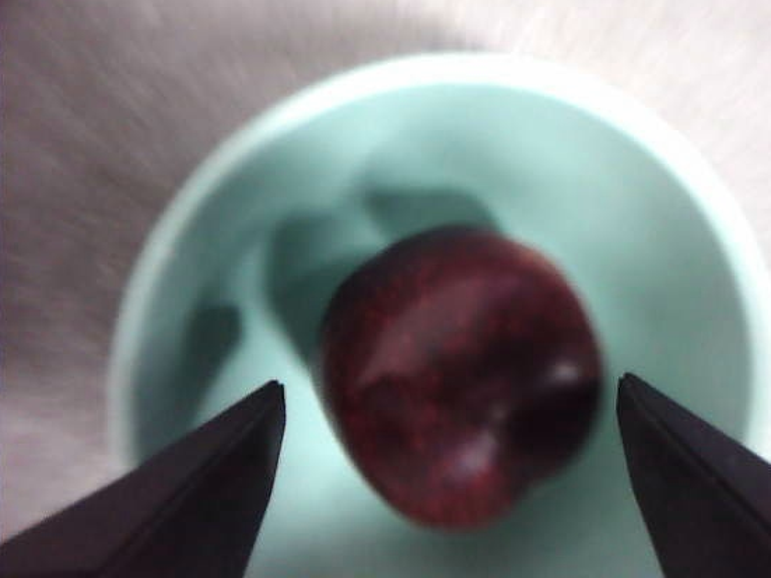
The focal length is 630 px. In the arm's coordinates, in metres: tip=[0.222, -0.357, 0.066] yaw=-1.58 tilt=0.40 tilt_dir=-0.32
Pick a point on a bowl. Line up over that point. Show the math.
Bowl: at (392, 150)
Going straight down, the gripper lands at: (459, 395)
Gap right in the picture: about -0.011 m
Gap up in the picture: about 0.052 m
Picture right, in the arm's axes = (cos(yaw), sin(yaw)) = (cos(-1.58), sin(-1.58)) = (-0.009, -1.000)
Picture up, in the arm's axes = (-sin(yaw), cos(yaw)) = (1.000, -0.009)
Move = gap right * picture right + gap up * picture up = -0.011 * (-0.009, -1.000) + 0.052 * (1.000, -0.009) = (0.052, 0.011) m
New position = tip + move = (0.222, -0.357) + (0.052, 0.011) = (0.274, -0.346) m
Length of the move = sqrt(0.052^2 + 0.011^2) = 0.053 m
Lined up before moving (within 0.02 m)? 0.053 >= 0.02, so no
